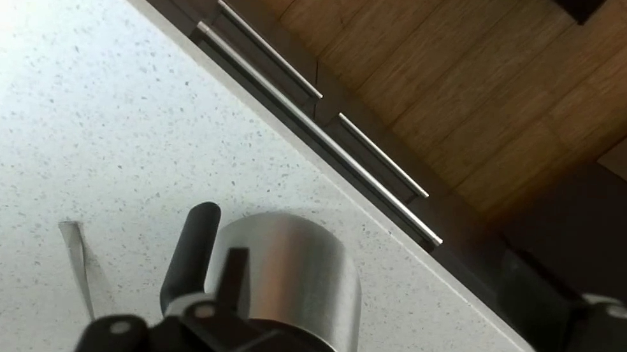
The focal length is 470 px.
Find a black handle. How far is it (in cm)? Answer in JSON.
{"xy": [192, 255], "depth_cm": 30.2}
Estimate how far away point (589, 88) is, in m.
1.169
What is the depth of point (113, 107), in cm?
38.8
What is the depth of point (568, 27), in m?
1.118
